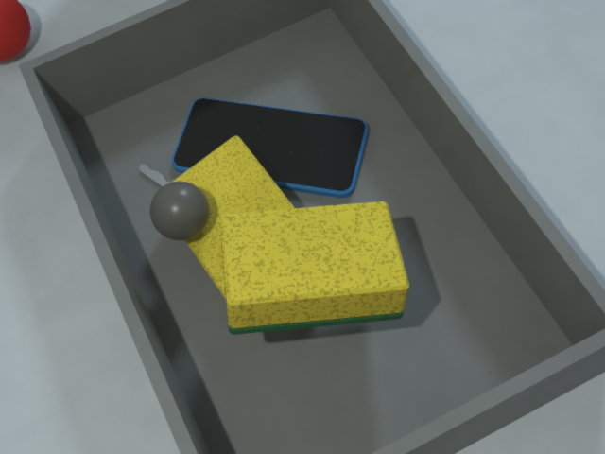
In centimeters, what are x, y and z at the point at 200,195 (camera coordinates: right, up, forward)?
(-6.7, 2.1, 53.5)

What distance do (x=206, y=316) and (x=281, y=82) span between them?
20.9 centimetres

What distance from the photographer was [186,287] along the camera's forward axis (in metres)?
0.58

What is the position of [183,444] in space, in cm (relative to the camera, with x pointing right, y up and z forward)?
(-6.7, -12.2, 45.6)

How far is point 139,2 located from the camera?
0.73m

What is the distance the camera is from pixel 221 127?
63.7cm

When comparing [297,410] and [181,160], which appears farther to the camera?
[181,160]

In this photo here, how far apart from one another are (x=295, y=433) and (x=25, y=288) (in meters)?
0.23

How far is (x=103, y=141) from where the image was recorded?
0.65 meters

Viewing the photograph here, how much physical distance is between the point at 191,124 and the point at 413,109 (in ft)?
0.57

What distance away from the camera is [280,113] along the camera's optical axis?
638 mm

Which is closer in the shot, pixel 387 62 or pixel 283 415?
pixel 283 415

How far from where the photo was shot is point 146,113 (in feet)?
2.17

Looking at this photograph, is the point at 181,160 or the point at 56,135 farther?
the point at 181,160

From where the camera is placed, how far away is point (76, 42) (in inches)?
23.97

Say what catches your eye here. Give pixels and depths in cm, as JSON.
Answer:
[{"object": "ball", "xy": [180, 211], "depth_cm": 52.4}, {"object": "sponge", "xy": [311, 268], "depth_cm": 48.0}]

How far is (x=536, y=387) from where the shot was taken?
0.46 m

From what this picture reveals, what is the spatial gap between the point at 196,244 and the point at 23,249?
0.15 metres
